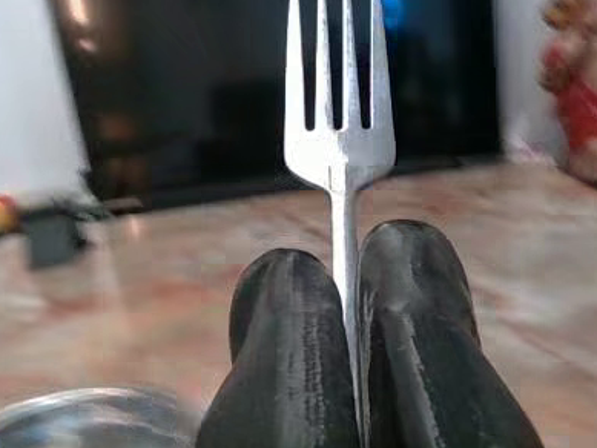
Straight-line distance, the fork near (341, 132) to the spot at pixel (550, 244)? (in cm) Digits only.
52.1

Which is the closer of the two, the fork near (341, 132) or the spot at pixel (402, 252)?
spot at pixel (402, 252)

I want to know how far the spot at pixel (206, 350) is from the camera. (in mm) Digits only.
485

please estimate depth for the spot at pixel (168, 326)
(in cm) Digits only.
54.2

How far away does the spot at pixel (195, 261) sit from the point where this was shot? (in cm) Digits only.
72.0

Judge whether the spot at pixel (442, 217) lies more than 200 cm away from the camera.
no

